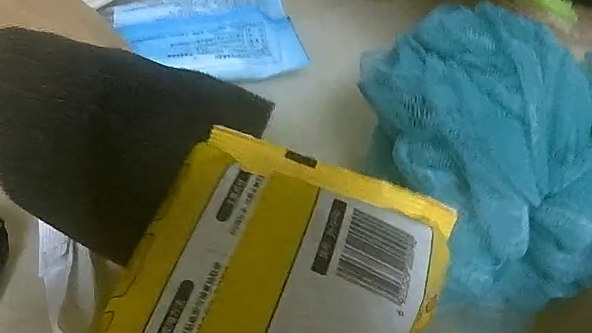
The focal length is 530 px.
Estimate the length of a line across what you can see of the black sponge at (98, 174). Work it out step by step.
Real size: about 5.9 cm
Opposite edges: (77, 241), (136, 55)
Size in pixels = sqrt((136 - 77)^2 + (241 - 55)^2) = 195 px
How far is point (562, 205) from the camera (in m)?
0.147
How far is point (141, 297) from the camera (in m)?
0.123
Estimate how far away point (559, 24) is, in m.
0.316
